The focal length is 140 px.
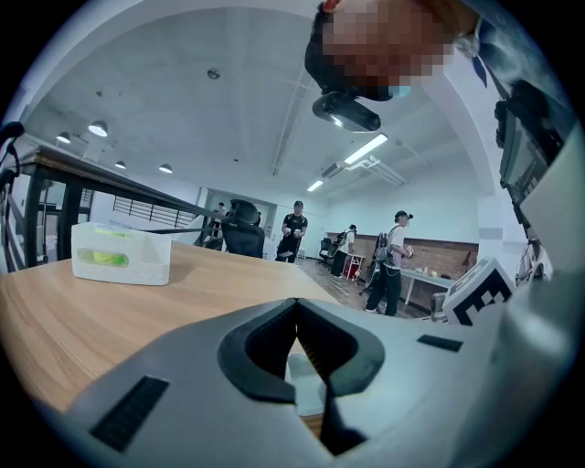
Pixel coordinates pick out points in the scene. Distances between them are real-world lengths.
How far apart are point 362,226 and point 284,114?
3.724 metres

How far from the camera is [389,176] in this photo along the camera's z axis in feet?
8.839

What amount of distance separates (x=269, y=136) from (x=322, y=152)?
1559mm

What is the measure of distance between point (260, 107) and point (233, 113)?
781 mm

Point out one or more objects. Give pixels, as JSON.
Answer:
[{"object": "dish", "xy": [305, 375]}]

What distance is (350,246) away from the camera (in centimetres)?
371.6

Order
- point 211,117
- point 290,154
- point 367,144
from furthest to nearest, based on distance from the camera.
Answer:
point 290,154, point 211,117, point 367,144

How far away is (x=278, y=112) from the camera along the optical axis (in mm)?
2497

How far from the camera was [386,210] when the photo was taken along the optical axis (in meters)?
3.274

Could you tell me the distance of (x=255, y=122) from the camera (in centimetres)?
287.8

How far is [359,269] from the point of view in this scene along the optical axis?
378.5 cm

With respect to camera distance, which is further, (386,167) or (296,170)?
(296,170)

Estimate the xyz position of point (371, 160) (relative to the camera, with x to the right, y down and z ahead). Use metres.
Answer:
(1.634, -1.481, 2.407)

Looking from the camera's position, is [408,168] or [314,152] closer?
[408,168]

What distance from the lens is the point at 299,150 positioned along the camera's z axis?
3.724 m

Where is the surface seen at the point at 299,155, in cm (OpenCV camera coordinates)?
(23.4, -241.3, 399.7)

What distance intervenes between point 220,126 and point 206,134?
2.715 feet

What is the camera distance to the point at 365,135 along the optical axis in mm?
2460
